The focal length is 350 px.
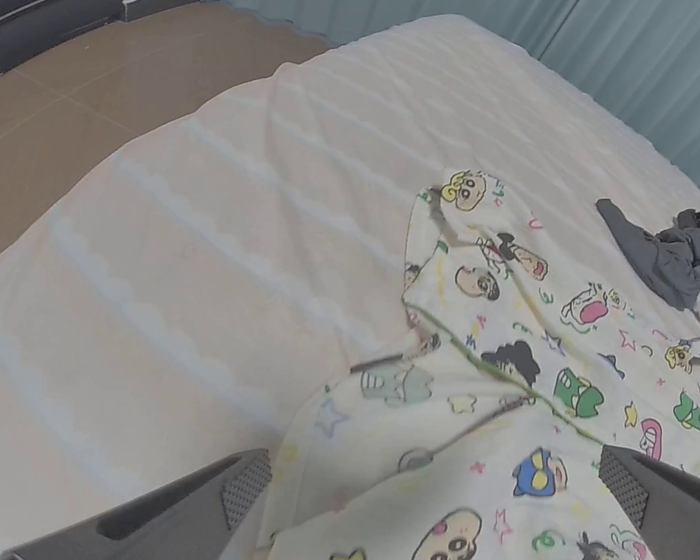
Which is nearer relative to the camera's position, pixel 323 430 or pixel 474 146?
pixel 323 430

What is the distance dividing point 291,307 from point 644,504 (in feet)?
0.707

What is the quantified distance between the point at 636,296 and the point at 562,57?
122.5 cm

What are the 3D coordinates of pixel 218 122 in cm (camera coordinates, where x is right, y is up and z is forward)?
(-13.7, 15.5, 33.1)

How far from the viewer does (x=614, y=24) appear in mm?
847

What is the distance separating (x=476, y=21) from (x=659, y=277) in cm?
127.8

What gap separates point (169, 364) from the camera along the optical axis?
7.72 inches

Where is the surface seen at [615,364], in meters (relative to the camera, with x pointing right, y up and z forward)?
(0.248, -0.083, 0.261)

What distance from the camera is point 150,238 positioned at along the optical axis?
24.0cm

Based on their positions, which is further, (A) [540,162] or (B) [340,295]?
(A) [540,162]

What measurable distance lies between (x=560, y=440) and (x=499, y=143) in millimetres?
416

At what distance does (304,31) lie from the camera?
148.3 centimetres

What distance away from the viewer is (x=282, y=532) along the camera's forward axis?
0.153m

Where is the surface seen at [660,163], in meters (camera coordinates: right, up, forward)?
(0.931, 0.373, 0.758)

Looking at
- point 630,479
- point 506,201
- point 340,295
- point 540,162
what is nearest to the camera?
point 630,479

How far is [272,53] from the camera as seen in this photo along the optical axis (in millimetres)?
1312

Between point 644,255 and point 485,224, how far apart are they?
28.4cm

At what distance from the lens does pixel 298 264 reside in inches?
10.15

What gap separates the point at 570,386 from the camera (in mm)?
234

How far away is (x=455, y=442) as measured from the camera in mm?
194

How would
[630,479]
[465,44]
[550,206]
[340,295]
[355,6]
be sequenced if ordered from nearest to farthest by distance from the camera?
[630,479], [340,295], [550,206], [465,44], [355,6]

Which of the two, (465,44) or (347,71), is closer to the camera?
(347,71)

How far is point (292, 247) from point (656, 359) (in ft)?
1.292
